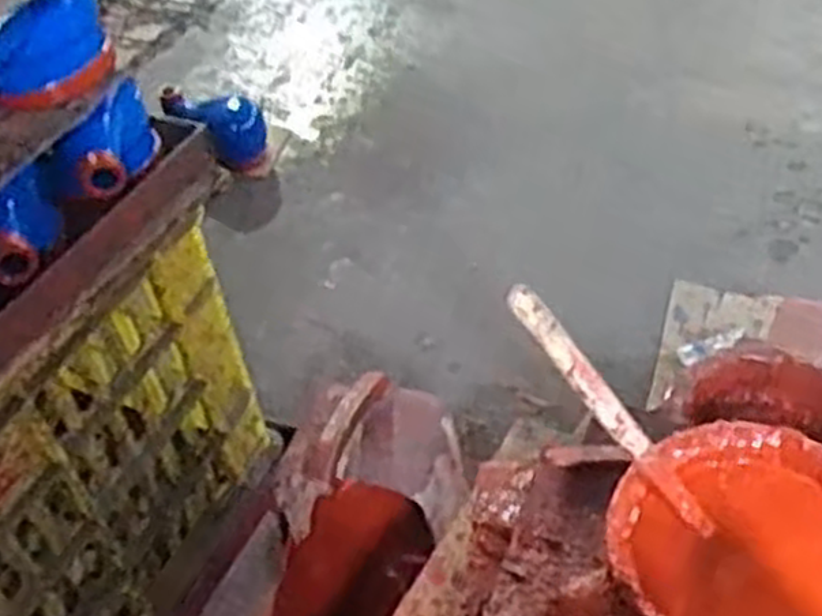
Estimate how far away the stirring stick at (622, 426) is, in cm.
55.6
